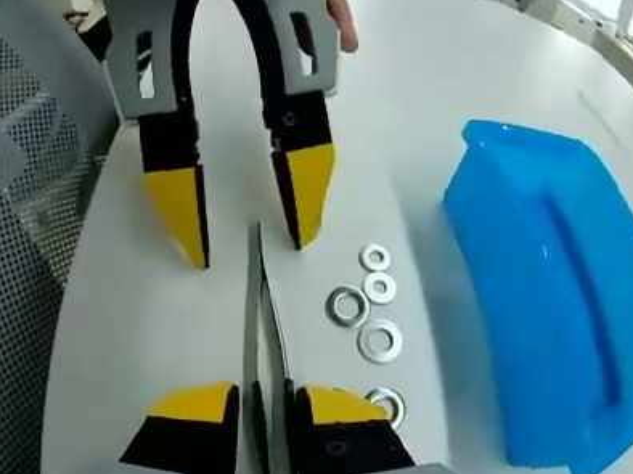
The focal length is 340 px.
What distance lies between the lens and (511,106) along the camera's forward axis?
10.90 inches

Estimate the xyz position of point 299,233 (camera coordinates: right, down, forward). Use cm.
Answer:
(-0.7, -0.1, 14.9)

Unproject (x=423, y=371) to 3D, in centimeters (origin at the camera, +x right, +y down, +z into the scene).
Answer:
(4.8, 5.8, 13.4)

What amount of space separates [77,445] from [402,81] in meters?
0.325

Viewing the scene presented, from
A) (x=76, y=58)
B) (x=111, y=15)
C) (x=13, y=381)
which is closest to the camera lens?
(x=111, y=15)

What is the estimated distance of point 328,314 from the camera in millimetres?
143

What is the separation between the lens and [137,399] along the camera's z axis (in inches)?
4.31

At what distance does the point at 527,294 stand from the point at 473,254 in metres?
0.045

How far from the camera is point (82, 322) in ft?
0.399

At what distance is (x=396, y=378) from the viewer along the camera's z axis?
131 mm

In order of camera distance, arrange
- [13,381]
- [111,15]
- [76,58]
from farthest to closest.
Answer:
[76,58]
[13,381]
[111,15]

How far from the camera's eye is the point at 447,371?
13.5 cm

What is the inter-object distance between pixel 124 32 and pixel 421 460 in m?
0.202

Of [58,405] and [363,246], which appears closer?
[58,405]

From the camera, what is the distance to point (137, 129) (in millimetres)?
193

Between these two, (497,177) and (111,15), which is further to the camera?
(497,177)

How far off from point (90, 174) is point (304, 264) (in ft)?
0.554

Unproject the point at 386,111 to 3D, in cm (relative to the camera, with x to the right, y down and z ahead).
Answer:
(5.3, -9.1, 23.3)

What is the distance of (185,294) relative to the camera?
0.138 metres

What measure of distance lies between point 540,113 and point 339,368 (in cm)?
33.3

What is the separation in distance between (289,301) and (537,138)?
16.6 cm

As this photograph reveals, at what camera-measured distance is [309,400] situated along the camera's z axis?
3.78 inches

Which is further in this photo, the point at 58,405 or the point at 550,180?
the point at 550,180
